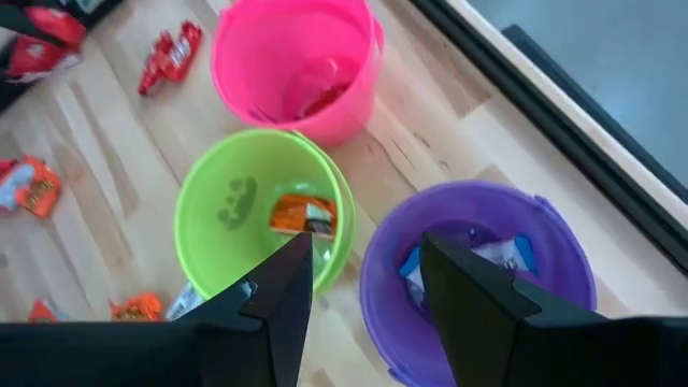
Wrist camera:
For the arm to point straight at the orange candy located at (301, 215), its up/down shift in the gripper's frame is 9 centimeters down.
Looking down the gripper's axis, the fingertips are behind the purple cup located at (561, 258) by 11 centimeters.
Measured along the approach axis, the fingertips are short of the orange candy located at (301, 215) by 23 centimeters.
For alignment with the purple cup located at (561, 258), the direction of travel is right.
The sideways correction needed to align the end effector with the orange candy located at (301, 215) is 5 centimeters left.
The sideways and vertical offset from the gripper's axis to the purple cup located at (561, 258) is 14 centimeters right and 7 centimeters down.
